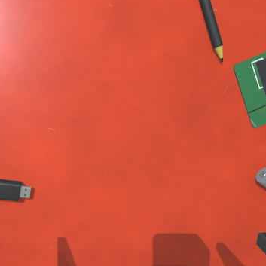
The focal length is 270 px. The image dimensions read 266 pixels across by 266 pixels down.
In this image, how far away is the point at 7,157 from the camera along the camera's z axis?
0.577 ft

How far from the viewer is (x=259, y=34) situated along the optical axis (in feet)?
0.766

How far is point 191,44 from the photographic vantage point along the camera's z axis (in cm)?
21.6

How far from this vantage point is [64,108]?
0.187 m

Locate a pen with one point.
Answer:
(207, 6)

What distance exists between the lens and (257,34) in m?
0.233

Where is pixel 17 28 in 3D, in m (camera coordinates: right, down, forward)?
(-0.078, -0.071, 0.175)

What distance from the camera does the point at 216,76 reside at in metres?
0.223

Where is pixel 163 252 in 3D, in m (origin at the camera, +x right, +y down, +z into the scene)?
(0.023, 0.095, 0.216)

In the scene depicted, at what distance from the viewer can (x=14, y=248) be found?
180 millimetres

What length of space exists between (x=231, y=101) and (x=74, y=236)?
16.0 cm

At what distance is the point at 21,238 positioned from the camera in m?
0.181
